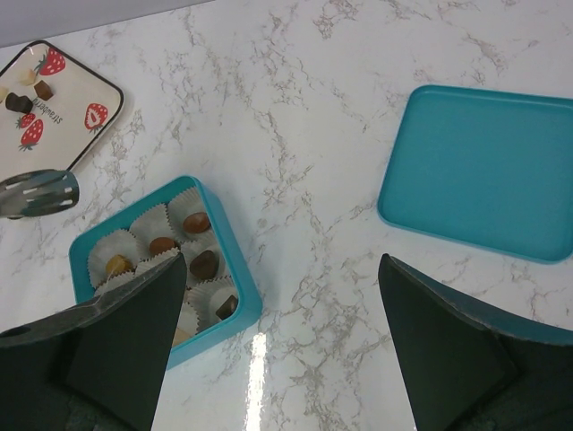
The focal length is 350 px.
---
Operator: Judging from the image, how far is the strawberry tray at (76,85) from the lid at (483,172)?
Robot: 670 millimeters.
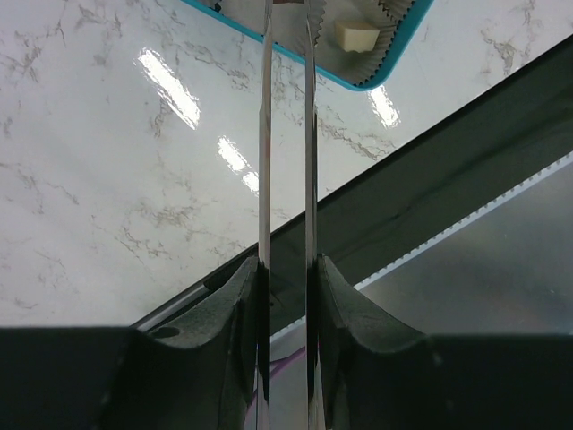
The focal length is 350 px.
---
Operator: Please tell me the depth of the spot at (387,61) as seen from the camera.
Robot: 248 millimeters.
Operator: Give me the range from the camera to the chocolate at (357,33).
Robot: 252 millimeters.
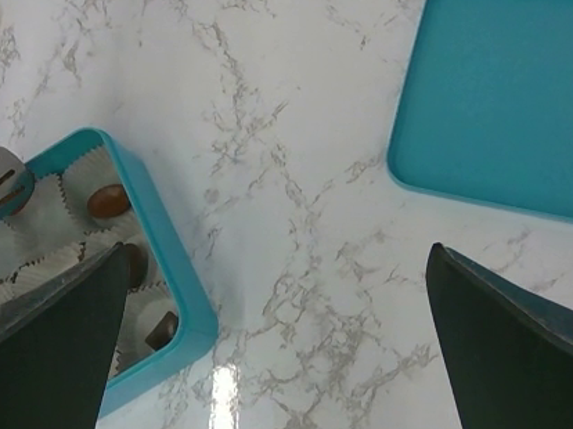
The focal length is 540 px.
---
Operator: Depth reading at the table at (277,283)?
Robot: 391 millimeters.
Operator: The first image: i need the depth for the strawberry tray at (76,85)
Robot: 626 millimeters.
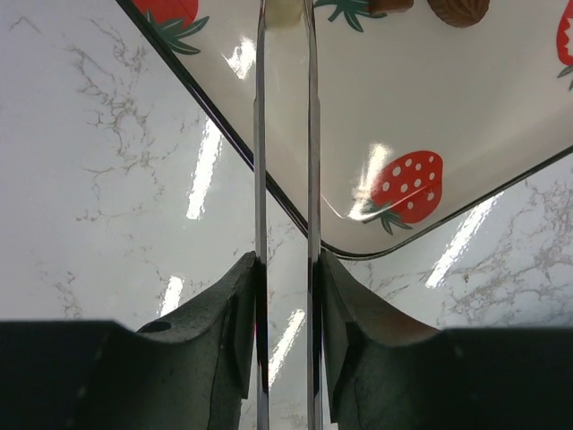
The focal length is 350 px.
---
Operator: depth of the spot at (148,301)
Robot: 284 millimeters.
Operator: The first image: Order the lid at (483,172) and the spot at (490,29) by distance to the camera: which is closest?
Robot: The lid at (483,172).
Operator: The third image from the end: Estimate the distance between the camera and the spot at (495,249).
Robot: 430 millimeters.
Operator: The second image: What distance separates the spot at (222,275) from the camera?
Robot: 381 millimeters.
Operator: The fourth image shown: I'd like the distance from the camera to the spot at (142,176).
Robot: 234 millimeters.
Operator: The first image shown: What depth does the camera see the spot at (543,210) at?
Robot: 345 millimeters.
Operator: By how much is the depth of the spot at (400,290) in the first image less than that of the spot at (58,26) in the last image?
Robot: 69 millimeters.
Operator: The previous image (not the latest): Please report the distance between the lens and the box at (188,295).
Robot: 360 millimeters.
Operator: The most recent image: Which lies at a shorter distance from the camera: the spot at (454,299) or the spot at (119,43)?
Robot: The spot at (119,43).
